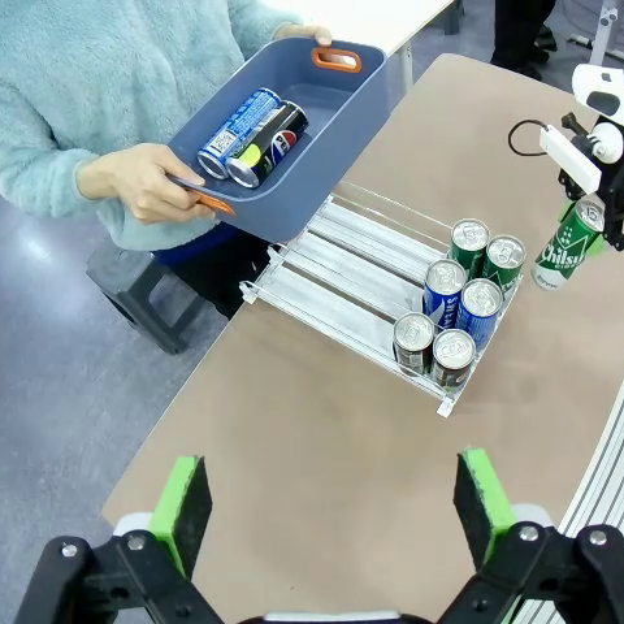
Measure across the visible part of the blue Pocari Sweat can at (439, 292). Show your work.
Physical size: about 4.4 cm
Endpoints: (424, 289), (458, 296)
Size in pixels = sqrt((458 - 424)^2 + (296 - 289)^2) = 35 px
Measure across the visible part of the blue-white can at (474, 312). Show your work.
Physical size: about 4.7 cm
Endpoints: (459, 307), (495, 319)
Size in pixels = sqrt((495 - 459)^2 + (319 - 307)^2) = 38 px
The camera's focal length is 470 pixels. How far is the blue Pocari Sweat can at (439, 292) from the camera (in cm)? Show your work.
Depth = focal length * physical size / size in pixels = 470 * 4.4 / 35 = 59.1 cm
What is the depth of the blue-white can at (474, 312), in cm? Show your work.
Depth = focal length * physical size / size in pixels = 470 * 4.7 / 38 = 58.1 cm
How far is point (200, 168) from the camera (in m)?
0.593
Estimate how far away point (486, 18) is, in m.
2.397
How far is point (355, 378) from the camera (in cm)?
68.6
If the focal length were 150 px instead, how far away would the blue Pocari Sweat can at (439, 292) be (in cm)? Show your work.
Depth = focal length * physical size / size in pixels = 150 * 4.4 / 35 = 18.9 cm
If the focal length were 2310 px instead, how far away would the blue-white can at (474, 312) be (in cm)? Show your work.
Depth = focal length * physical size / size in pixels = 2310 * 4.7 / 38 = 285.7 cm
